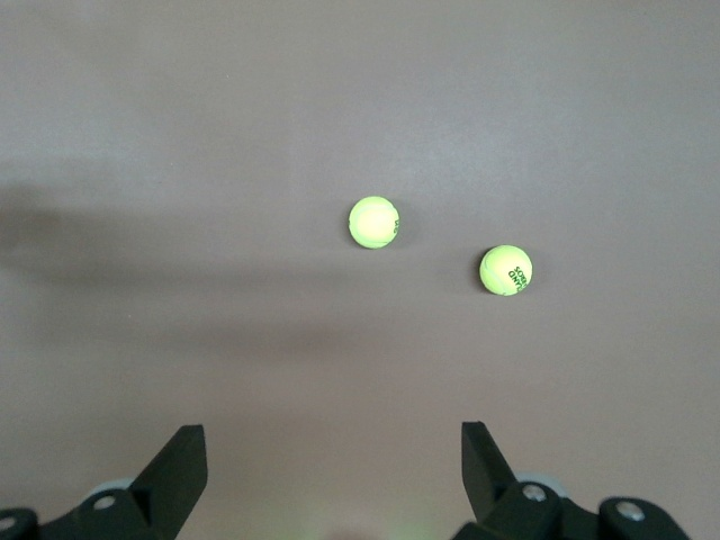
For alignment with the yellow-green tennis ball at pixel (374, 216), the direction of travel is right.
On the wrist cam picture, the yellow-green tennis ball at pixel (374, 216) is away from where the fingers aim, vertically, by eight centimetres up.
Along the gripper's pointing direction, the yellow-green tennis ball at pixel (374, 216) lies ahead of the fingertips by forty-one centimetres.
